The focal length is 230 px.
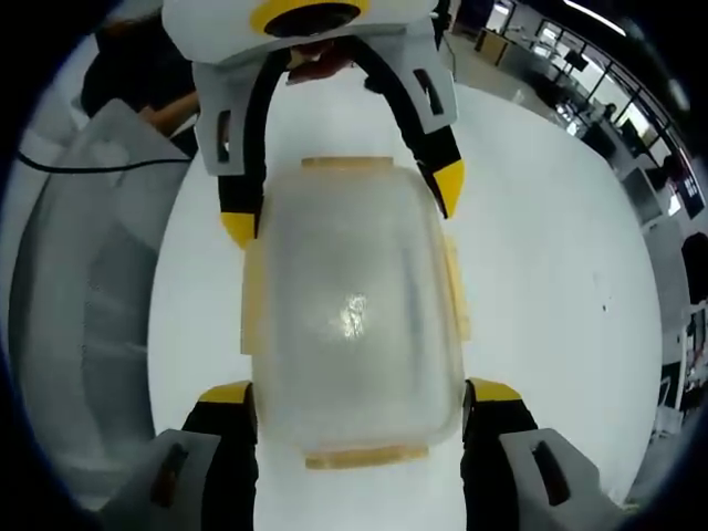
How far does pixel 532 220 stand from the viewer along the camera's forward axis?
232 millimetres

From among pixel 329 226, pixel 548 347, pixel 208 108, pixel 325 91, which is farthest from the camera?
pixel 325 91

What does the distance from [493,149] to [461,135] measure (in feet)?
0.180

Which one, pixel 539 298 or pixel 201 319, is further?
pixel 539 298

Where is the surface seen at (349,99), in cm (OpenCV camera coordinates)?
(-1.3, -26.0, 28.1)

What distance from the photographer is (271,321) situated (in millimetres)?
134

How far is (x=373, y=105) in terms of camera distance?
27.8 cm

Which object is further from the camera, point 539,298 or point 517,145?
point 517,145

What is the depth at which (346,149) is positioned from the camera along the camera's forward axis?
9.41 inches

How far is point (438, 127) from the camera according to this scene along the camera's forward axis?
10.0cm

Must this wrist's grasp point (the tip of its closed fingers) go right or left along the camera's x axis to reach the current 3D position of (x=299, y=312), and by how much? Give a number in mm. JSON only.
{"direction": "left", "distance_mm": 47}

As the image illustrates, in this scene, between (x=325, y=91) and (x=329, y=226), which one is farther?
(x=325, y=91)

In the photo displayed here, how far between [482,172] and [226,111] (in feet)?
0.933

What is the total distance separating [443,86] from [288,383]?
0.604 feet

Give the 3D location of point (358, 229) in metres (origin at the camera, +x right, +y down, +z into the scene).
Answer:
(0.001, -0.030, 0.159)

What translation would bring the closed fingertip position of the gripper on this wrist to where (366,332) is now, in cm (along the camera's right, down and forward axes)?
(-0.6, -1.9, 1.3)

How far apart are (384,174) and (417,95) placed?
0.087m

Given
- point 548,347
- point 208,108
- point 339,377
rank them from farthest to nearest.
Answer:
point 548,347
point 339,377
point 208,108

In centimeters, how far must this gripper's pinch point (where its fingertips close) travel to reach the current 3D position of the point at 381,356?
0.9

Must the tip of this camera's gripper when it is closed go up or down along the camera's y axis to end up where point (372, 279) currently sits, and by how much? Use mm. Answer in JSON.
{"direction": "up", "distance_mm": 51}

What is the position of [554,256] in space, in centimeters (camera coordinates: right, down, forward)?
(24.9, -2.1, 21.9)

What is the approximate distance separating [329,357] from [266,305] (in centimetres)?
5.0

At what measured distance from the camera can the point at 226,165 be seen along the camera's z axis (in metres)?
0.101

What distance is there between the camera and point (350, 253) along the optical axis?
6.07 inches

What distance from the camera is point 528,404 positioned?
0.525ft

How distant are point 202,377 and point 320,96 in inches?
15.23

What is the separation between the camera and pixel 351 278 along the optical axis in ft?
0.491
